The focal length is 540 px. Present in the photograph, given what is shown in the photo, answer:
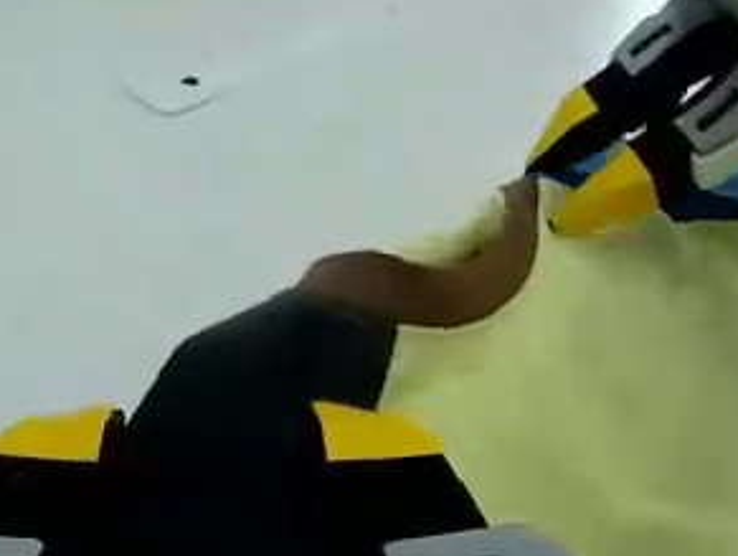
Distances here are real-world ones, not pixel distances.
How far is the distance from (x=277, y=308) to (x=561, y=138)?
0.512 feet

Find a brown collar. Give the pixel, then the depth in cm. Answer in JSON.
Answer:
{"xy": [417, 288], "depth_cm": 16.0}

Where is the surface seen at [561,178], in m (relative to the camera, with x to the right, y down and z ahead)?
(0.095, -0.042, 0.245)

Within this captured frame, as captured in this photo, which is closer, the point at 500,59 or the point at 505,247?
the point at 505,247

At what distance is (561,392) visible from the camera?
16.5 centimetres

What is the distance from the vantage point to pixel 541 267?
0.20 m

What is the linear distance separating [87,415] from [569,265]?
181 millimetres

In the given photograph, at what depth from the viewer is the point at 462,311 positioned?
171 mm

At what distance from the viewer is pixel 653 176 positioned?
0.19 m

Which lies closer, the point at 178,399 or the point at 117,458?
the point at 117,458

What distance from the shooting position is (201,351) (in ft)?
0.44

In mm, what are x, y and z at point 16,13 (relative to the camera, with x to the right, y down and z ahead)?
(-249, -187, 292)

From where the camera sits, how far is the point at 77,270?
158 mm

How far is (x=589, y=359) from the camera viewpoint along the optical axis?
178mm

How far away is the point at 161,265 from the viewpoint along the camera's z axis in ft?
0.55

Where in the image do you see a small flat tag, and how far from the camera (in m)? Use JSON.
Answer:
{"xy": [181, 90], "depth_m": 0.251}

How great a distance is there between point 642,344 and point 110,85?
277 millimetres

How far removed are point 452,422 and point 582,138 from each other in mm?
147

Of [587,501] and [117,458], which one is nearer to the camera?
[117,458]

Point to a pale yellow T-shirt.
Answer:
(683, 427)
